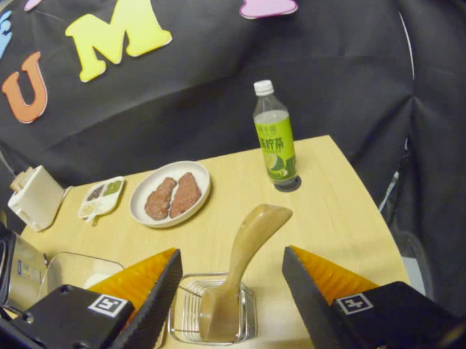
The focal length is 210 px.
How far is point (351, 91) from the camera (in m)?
0.545
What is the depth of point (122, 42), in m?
0.479
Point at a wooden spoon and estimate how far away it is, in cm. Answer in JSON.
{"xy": [268, 217], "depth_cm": 13.6}
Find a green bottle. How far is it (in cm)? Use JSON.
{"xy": [270, 116], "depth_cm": 33.2}
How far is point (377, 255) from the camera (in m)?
0.228
